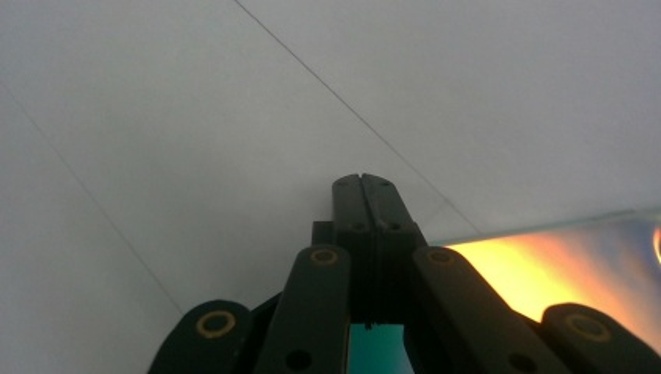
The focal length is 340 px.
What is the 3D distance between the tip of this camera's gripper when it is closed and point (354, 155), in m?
0.02

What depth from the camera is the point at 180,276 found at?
11.7 cm

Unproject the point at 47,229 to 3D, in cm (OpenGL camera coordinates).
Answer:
(-10.4, -1.6, -12.4)

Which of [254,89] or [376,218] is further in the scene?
[254,89]

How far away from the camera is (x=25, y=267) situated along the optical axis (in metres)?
0.12

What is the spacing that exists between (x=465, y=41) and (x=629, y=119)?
0.208ft

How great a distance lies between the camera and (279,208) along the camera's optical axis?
120mm

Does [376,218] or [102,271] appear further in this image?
[102,271]

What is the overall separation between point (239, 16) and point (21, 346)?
14.3 centimetres

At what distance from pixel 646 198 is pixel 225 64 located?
0.517ft

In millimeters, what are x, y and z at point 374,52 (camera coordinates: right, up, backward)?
(17, 52, -130)

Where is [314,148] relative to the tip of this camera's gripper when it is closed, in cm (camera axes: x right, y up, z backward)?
(-1.5, 2.0, -1.1)

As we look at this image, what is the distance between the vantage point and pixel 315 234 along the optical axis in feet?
0.28

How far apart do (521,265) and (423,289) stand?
0.213ft

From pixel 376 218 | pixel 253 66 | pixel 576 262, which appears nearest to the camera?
pixel 376 218

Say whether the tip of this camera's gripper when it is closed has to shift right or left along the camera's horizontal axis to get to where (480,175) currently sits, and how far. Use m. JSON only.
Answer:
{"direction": "right", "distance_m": 0.044}

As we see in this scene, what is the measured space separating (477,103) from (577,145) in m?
0.04

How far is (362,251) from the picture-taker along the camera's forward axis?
7.6 centimetres

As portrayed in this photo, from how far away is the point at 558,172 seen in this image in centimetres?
11.7

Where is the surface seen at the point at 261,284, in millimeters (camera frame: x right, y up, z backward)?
(-23, -33, -115)

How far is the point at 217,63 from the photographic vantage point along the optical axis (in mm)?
133

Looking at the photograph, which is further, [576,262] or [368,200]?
[576,262]

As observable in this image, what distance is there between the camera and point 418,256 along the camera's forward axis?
7.2 centimetres

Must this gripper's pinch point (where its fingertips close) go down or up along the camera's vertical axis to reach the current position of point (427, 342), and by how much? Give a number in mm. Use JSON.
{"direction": "down", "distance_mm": 23}

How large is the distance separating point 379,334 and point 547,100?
0.10 meters

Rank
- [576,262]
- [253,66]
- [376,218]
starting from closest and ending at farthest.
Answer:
1. [376,218]
2. [576,262]
3. [253,66]

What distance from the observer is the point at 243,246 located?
0.388 feet
